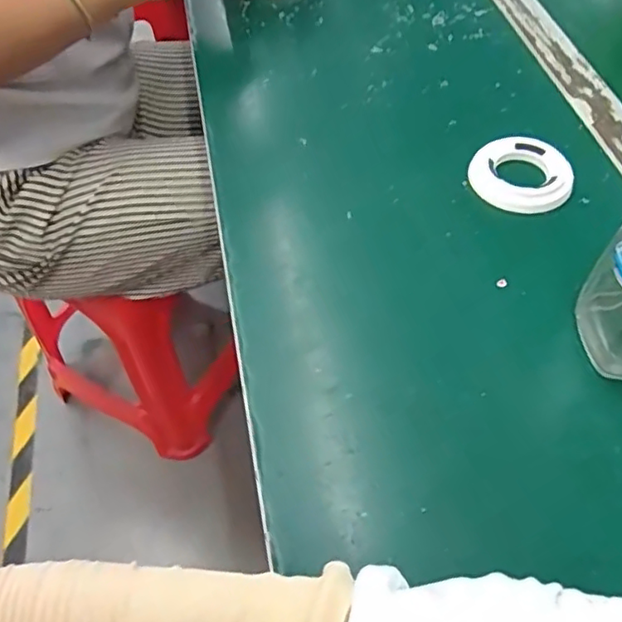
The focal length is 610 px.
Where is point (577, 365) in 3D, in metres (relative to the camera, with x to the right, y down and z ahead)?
(0.158, 0.032, 0.360)

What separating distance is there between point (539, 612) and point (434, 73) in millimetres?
450

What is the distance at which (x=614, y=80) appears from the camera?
4.200 ft

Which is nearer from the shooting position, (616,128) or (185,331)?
(616,128)

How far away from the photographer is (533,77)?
1.760ft

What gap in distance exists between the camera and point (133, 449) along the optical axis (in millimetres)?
1188

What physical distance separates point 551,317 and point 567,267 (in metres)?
0.04

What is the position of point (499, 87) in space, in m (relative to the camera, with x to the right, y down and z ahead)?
(0.163, -0.193, 0.526)

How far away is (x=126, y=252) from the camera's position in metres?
0.71

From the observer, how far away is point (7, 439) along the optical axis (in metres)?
1.22

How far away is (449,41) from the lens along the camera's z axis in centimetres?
57.5

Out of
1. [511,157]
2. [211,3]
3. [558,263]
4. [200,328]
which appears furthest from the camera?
[200,328]

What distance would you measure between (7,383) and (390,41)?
1051mm

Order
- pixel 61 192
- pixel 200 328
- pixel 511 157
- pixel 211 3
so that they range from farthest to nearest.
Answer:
pixel 200 328, pixel 61 192, pixel 211 3, pixel 511 157

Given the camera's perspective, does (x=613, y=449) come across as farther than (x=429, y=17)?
No

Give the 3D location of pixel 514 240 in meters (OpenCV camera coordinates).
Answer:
(0.141, -0.049, 0.421)

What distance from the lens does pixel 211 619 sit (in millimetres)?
236

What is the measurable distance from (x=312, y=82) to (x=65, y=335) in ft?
3.18

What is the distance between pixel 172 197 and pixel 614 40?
102.4cm

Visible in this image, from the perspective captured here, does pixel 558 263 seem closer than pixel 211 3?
Yes

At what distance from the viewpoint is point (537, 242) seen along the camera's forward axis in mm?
419

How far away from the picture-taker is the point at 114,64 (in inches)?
27.91

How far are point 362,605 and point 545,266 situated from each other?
26.6 cm
